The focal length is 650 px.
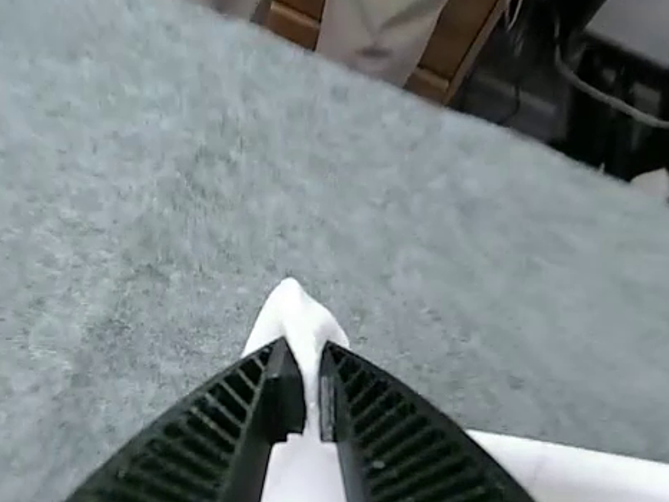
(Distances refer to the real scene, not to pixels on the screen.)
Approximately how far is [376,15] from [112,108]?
1.321 feet

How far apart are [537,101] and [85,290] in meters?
1.117

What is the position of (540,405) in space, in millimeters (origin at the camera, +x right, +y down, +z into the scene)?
(95, 71, 303)

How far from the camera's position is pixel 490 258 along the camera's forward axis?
0.338 meters

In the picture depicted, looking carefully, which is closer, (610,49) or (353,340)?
(353,340)

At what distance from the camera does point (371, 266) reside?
320 mm

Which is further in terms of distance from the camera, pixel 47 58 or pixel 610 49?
pixel 610 49

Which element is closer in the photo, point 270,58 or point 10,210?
point 10,210

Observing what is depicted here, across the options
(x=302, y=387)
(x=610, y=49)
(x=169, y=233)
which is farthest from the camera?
(x=610, y=49)

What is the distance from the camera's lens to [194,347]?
281 millimetres

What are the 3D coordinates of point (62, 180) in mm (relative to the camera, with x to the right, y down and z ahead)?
(-128, -33, 306)

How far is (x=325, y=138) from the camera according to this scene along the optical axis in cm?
35.2

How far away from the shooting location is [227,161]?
331mm

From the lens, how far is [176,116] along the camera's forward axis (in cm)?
33.8

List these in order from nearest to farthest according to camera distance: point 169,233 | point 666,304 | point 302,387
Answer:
point 302,387
point 169,233
point 666,304

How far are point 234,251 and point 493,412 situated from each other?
0.460ft

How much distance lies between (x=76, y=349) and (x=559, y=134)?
109.7cm

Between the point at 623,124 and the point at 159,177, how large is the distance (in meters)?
1.091

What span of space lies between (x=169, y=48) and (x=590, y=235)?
0.254 m

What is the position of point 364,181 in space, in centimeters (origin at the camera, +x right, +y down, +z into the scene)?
(1.6, -3.7, 34.4)

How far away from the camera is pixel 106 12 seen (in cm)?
36.1

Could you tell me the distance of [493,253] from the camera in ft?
1.114

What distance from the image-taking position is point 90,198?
0.304m
